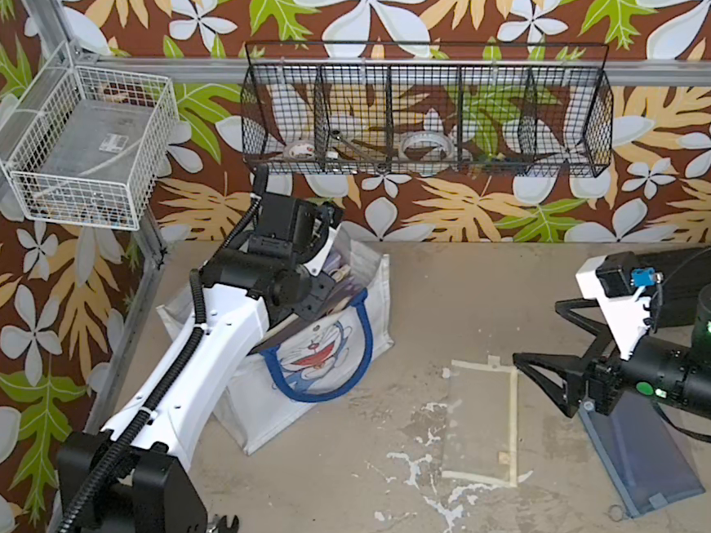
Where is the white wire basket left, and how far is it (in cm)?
(92, 139), 88.1 cm
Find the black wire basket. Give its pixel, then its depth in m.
(322, 107), 0.986 m
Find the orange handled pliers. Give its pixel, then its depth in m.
(226, 529), 0.872 m
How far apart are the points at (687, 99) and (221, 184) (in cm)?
85.4
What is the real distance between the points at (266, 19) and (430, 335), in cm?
58.0
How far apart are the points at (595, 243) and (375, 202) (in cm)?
46.9
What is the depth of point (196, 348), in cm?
52.1
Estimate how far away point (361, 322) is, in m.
0.90
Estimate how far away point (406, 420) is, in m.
0.99
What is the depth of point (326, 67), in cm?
93.4
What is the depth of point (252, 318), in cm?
56.6
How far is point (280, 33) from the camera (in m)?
0.92
